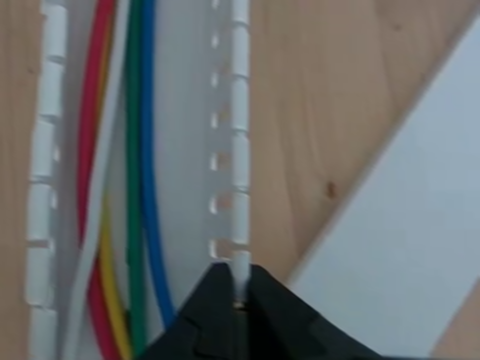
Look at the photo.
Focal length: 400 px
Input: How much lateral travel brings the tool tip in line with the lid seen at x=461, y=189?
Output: right by 0.090m
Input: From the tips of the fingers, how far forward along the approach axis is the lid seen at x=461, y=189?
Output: about 0.047m
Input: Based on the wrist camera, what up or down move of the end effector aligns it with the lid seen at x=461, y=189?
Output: up by 0.013m
